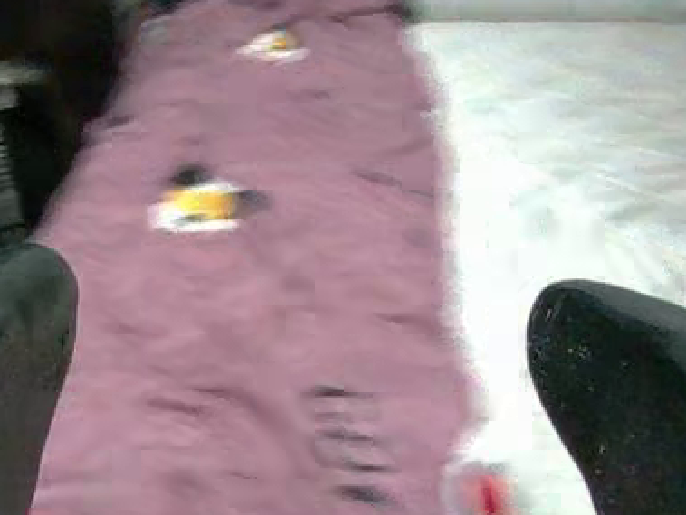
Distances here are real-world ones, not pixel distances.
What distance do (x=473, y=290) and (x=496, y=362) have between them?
93mm

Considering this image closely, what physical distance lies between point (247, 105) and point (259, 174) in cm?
18.0

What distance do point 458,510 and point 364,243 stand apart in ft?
0.983

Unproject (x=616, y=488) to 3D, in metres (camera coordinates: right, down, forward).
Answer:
(0.031, 0.026, 0.087)

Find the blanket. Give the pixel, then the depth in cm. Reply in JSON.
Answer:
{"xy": [259, 266], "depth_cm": 64.9}

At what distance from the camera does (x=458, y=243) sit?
729 mm

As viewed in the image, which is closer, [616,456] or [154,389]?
[616,456]

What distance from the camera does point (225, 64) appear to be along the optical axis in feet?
3.359

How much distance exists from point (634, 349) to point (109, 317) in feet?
1.826

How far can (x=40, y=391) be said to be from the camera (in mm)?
85

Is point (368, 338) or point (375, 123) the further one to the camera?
point (375, 123)

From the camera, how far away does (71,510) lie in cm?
41.0

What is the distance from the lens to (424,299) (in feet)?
2.005

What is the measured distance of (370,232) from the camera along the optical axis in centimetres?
69.7

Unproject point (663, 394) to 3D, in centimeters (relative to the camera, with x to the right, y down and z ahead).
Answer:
(3.2, 1.4, 7.7)

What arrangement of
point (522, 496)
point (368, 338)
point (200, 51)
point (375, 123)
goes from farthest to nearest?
point (200, 51) > point (375, 123) > point (368, 338) > point (522, 496)

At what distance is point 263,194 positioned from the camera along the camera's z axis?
2.481 ft

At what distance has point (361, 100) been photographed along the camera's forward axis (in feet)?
3.115
